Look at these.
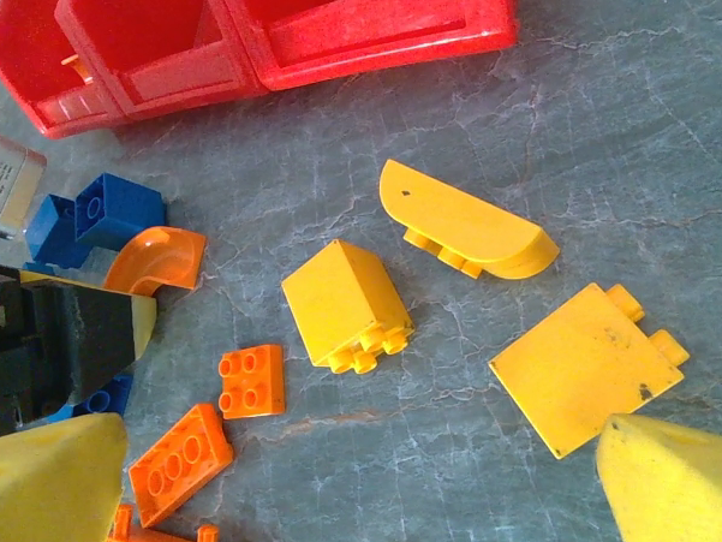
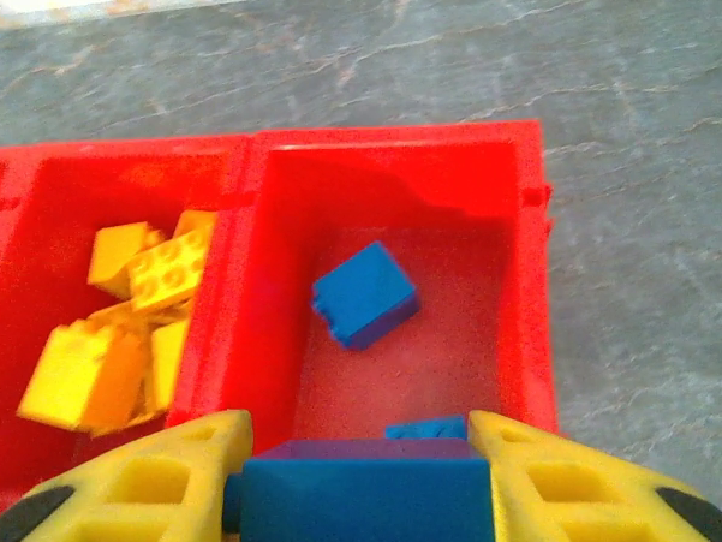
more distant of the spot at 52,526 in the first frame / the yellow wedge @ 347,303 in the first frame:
The yellow wedge @ 347,303 in the first frame
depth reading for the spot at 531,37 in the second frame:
29.0 cm
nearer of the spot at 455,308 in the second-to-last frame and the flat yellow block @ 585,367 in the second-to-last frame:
The flat yellow block @ 585,367 in the second-to-last frame
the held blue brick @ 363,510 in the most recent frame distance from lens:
6.6 cm
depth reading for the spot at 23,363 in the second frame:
22.1 cm
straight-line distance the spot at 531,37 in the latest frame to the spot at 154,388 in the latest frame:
29.7 cm
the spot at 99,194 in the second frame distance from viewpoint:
24.7 cm
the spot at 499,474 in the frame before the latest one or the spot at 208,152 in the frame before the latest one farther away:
The spot at 208,152 in the frame before the latest one
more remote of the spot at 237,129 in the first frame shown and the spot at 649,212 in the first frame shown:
The spot at 237,129 in the first frame shown
